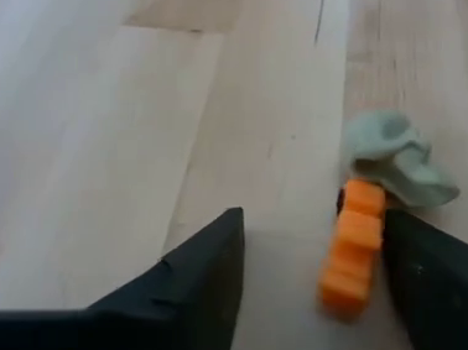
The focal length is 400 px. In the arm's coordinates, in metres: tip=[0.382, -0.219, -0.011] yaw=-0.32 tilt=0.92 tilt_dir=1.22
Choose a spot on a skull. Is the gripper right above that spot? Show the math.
Skull: pixel (399, 161)
Where the gripper would land: (316, 228)
Offset right in the image ≈ 0.020 m
Offset up in the image ≈ 0.011 m
Image right, in the arm's axes = (cos(yaw), sin(yaw)) = (cos(-0.32), sin(-0.32)) = (0.949, -0.315)
Image up, in the arm's axes = (-sin(yaw), cos(yaw)) = (0.315, 0.949)
Move = offset right × image right + offset up × image up = 0.020 × (0.949, -0.315) + 0.011 × (0.315, 0.949) = (0.022, 0.004) m
Target = tip + move = (0.382, -0.219) + (0.022, 0.004) = (0.404, -0.215) m
Distance to move = √(0.022² + 0.004²) = 0.022 m
Lined up (within 0.02 m)? 0.022 ≥ 0.02, so no
